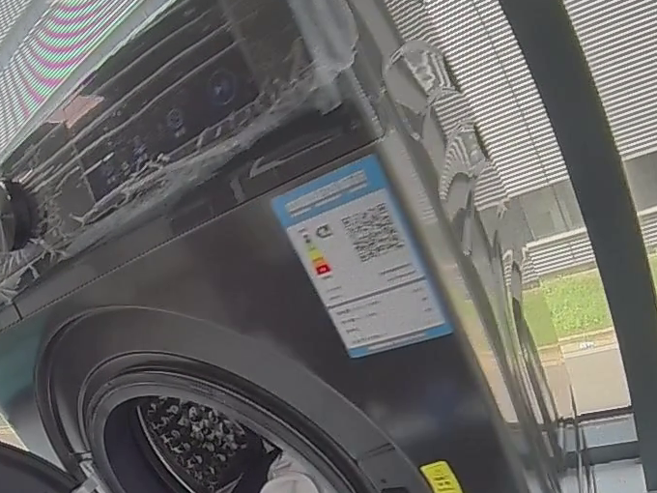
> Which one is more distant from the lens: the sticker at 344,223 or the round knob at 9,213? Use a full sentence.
Of the sticker at 344,223 and the round knob at 9,213, the one with the larger depth is the round knob.
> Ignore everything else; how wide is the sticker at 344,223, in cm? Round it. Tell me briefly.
In reality, the sticker at 344,223 is 6 centimetres wide.
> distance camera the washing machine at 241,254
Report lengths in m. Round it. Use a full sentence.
In this image, the depth of the washing machine at 241,254 is roughly 0.30 metres.
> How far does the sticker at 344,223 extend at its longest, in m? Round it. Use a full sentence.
In the real world, the longest dimension of the sticker at 344,223 is about 0.11 metres.
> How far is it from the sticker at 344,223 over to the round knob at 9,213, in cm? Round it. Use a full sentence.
In the real scene, the sticker at 344,223 and the round knob at 9,213 are separated by 27 centimetres, point to point.
